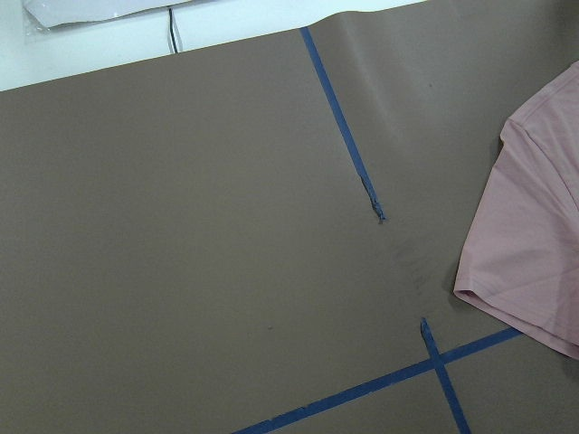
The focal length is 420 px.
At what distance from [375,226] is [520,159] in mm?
193

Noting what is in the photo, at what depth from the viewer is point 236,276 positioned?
410 millimetres

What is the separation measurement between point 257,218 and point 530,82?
37.6 cm

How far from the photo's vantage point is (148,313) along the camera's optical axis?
0.393 metres

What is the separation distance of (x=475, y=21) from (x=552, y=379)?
0.426 meters

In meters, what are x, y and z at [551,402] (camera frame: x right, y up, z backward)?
(0.253, -0.177, -0.404)

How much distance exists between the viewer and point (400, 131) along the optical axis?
1.556ft

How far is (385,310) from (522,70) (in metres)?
0.348

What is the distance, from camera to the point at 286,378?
1.273 ft

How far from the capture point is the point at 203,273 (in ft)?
1.338

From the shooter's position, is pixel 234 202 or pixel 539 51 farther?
pixel 539 51

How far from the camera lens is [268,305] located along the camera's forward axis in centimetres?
40.5

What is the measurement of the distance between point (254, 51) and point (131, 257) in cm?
26.9

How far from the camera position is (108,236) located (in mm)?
409

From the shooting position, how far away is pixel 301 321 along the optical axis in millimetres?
404

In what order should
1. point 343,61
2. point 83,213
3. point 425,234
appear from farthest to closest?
1. point 343,61
2. point 425,234
3. point 83,213

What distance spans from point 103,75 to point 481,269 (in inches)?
17.86

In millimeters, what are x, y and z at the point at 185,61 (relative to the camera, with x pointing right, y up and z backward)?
(-117, 179, -474)

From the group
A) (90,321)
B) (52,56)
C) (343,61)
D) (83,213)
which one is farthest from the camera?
(52,56)

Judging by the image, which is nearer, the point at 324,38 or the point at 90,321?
the point at 90,321

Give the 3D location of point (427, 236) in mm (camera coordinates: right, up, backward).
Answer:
(144, -18, -441)

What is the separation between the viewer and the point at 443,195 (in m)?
0.457

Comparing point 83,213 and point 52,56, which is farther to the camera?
point 52,56
